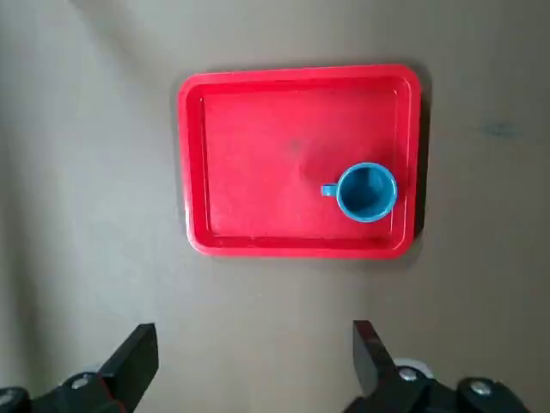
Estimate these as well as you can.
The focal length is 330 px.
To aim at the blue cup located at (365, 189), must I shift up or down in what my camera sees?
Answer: up
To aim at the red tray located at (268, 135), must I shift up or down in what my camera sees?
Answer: up
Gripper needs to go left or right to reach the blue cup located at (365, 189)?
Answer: right
